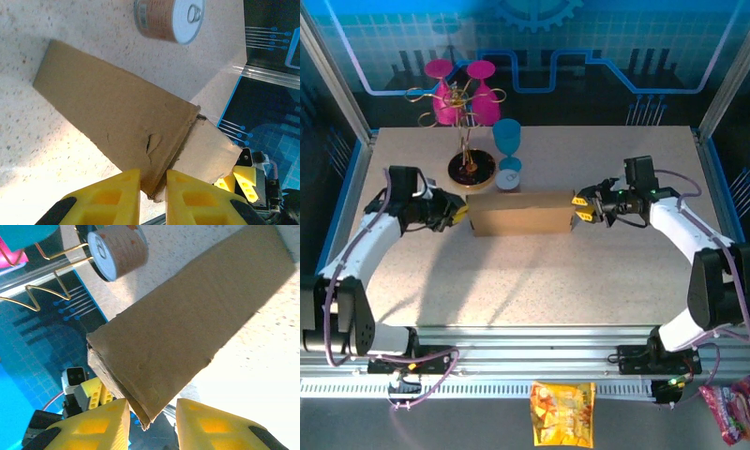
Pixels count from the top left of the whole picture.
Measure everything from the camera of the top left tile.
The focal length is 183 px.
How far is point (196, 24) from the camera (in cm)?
24.9
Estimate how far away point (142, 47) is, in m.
0.274
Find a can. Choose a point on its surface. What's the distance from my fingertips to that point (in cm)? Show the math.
Where the fingertips would meet: at (152, 179), depth: about 9.3 cm
Can: at (170, 19), depth: about 20.6 cm
Ahead = object depth - fingertip depth = 20.6 - 9.3 = 11.3 cm
Right of the fingertips: about 2.1 cm
Down from the fingertips: about -14.0 cm
Straight-line distance = sqrt(ahead^2 + right^2 + down^2) = sqrt(11.3^2 + 2.1^2 + (-14.0)^2) = 18.1 cm
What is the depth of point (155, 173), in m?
0.090
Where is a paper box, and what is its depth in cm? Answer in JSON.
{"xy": [112, 117], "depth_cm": 11.1}
